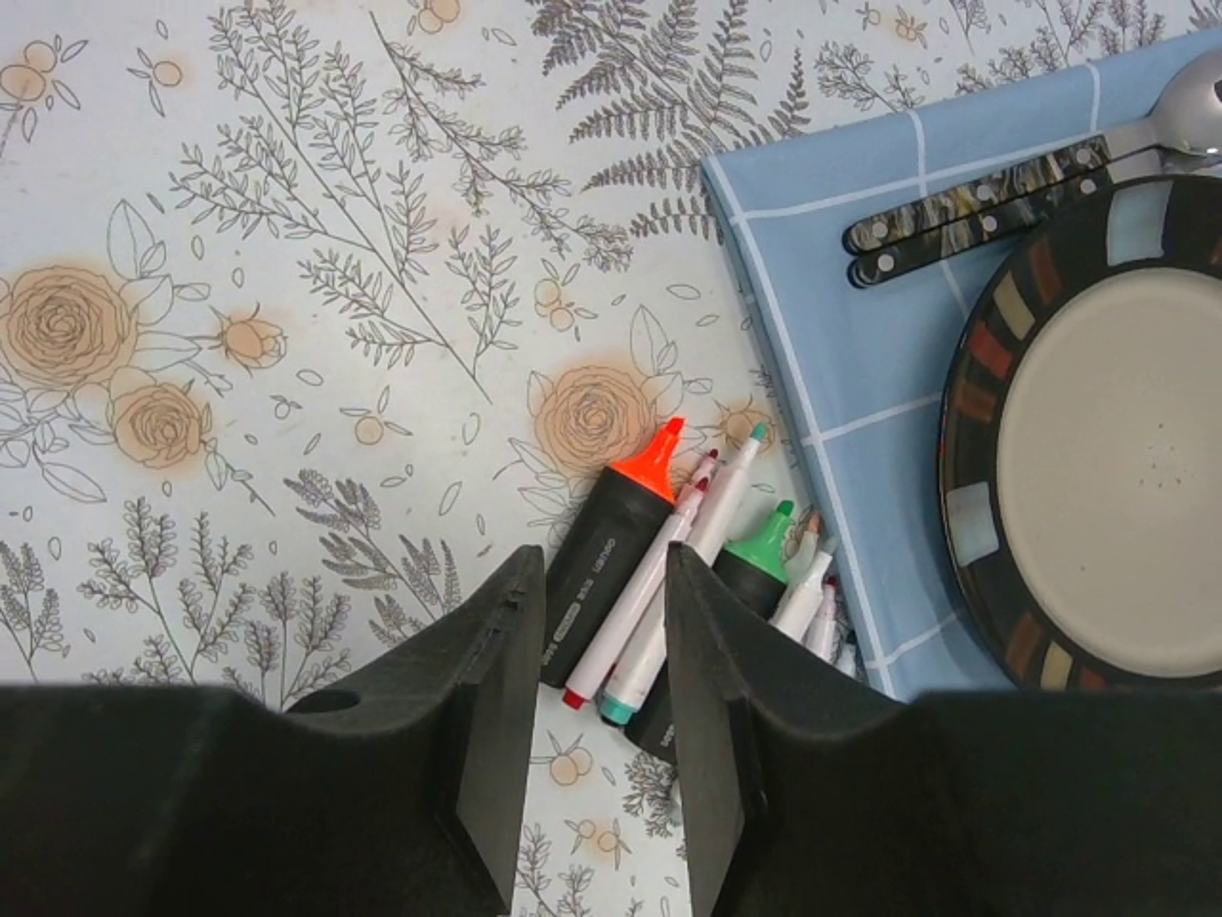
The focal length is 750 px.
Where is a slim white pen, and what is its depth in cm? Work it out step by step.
Location: (631, 606)
Endpoints: (569, 706), (708, 479)
Size in pixels = sqrt((708 - 569)^2 + (706 - 479)^2) = 266 px
True size: about 8.8 cm
Distance from the camera = focal length * true size / size in pixels = 750 * 8.8 / 266 = 24.8 cm
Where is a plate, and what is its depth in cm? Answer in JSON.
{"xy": [1079, 449], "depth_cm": 28.7}
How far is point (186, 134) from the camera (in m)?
0.241
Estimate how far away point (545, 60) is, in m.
0.264
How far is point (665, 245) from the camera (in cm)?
27.0
